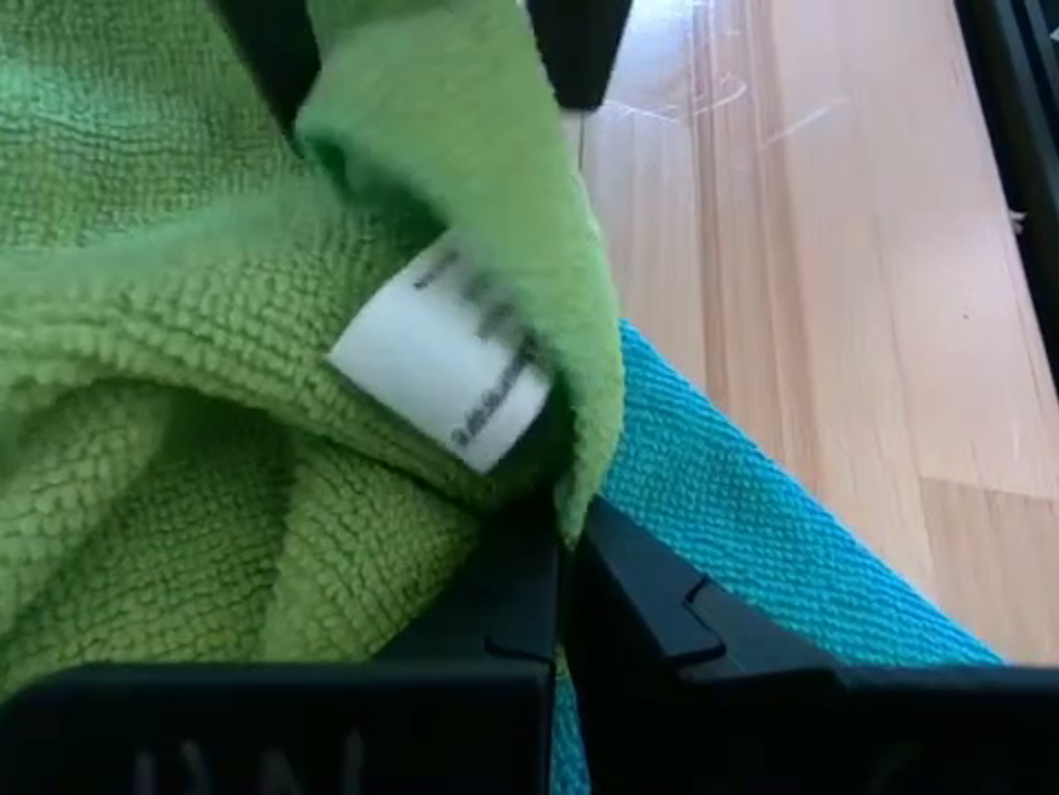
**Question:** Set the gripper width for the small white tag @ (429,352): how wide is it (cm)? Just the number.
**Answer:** 2.4

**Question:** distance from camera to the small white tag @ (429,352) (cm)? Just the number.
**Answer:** 8.5

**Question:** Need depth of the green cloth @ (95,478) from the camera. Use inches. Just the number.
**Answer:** 3.4

